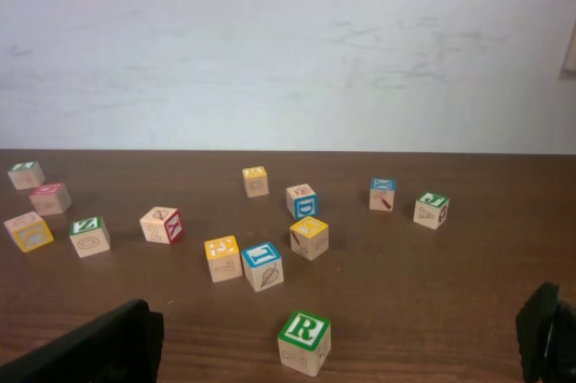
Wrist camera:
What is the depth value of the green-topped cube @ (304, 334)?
25.5 cm
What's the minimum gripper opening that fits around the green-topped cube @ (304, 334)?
3.8 cm
